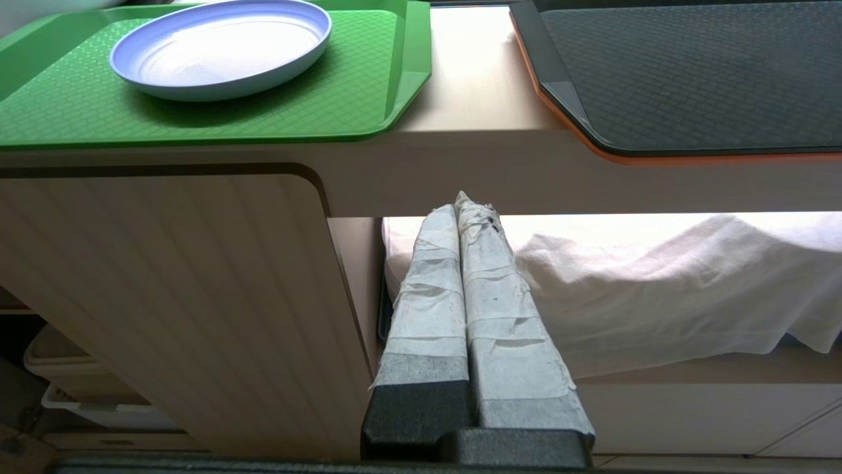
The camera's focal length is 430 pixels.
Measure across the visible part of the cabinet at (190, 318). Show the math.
Real span ≈ 39.7 cm
Endpoints: (46, 320), (354, 316)
Span in pixels = √((354 − 46)² + (320 − 316)²) = 308 px
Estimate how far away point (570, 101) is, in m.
0.293
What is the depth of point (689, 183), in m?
0.352
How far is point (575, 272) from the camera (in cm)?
60.1
